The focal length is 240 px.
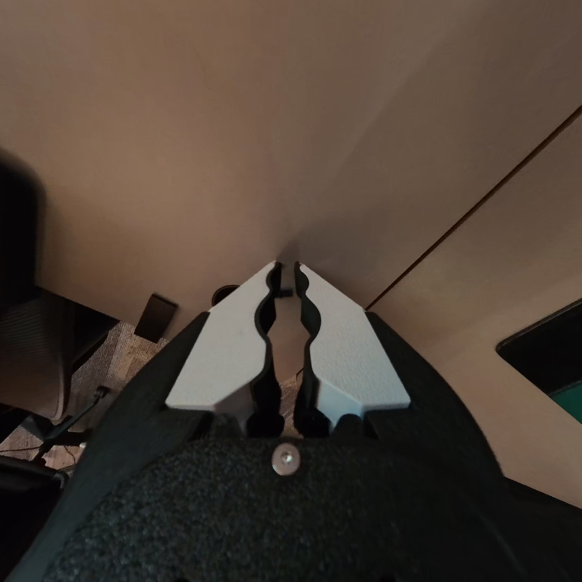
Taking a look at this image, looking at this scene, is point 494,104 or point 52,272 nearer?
point 494,104

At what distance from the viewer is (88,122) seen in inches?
4.54

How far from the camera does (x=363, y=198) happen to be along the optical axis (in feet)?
0.427

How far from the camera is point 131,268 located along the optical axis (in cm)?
15.9

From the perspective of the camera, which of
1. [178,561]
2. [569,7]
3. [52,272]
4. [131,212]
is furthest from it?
[52,272]

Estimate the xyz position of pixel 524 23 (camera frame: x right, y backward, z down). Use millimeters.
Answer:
(88, -92, -101)

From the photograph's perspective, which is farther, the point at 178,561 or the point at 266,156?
the point at 266,156

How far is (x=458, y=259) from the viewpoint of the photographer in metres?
0.148

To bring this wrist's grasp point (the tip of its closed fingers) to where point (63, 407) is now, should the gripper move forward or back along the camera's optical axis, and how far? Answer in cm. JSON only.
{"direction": "forward", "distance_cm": 14.6}

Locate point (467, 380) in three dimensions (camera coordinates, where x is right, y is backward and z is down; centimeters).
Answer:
(15.3, -21.2, 7.8)

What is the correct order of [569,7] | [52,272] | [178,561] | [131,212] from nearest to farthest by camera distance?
[178,561] → [569,7] → [131,212] → [52,272]

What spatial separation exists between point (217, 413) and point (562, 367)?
274mm

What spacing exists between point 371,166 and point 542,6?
0.074 meters

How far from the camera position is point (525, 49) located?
0.096 m

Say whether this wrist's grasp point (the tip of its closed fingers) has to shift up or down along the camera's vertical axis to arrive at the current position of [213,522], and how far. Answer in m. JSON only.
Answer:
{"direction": "down", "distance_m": 0.055}

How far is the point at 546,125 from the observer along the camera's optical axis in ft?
0.359

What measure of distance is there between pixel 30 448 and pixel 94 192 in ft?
8.056

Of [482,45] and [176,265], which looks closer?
[482,45]

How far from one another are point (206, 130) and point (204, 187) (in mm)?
26

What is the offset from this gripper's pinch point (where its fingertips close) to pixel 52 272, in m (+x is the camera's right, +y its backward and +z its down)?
(-0.158, -0.010, 0.003)

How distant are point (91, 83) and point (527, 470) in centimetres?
53.6

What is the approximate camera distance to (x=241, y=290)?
0.108 meters

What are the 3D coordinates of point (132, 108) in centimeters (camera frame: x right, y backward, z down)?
(-7.3, -11.2, -8.3)

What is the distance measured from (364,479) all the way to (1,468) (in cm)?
181.0

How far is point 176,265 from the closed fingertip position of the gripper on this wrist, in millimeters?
73

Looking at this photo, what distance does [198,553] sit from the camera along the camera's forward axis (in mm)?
39

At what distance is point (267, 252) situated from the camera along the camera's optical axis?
0.150 metres
